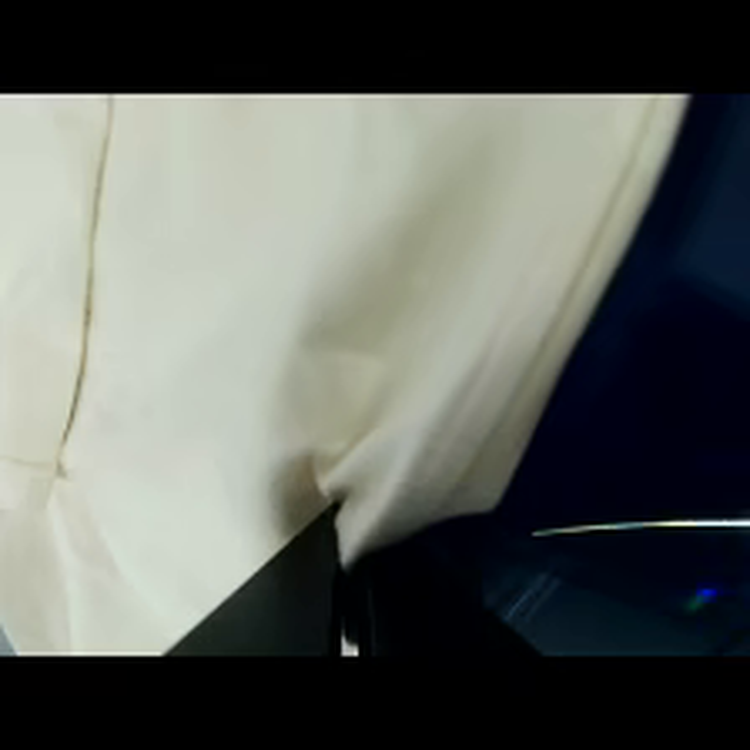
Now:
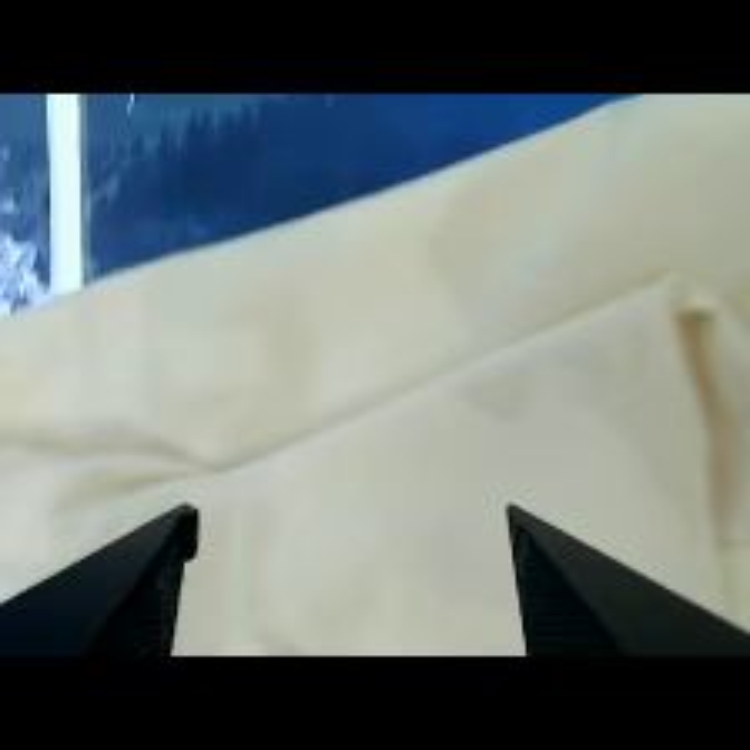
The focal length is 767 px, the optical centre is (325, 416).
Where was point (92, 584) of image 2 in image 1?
on the gripper
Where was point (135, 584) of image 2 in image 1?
on the gripper
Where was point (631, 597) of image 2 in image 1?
on the gripper
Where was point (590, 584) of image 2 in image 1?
on the gripper
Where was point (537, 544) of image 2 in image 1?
on the gripper
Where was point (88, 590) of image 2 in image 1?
on the gripper
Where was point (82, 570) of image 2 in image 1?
on the gripper
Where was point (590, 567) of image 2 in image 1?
on the gripper
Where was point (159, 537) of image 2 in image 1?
on the gripper
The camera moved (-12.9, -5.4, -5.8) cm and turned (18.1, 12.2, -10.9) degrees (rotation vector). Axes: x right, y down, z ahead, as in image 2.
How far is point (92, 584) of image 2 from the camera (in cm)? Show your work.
Same point in image 1: it moves with the camera, so can't triangulate
Depth ≈ 15.1 cm
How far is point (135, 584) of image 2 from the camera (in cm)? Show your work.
Same point in image 1: it moves with the camera, so can't triangulate
Depth ≈ 15.8 cm
